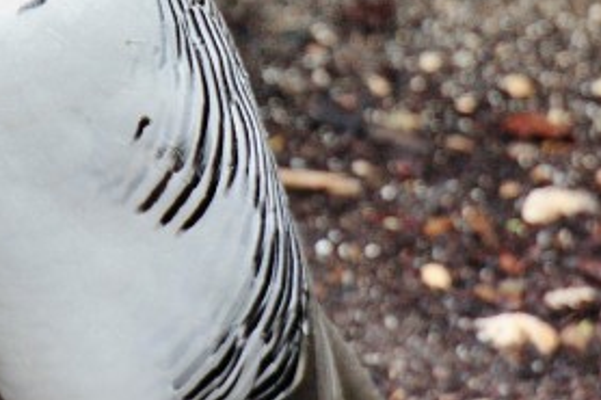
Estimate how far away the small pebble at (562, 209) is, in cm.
980.5
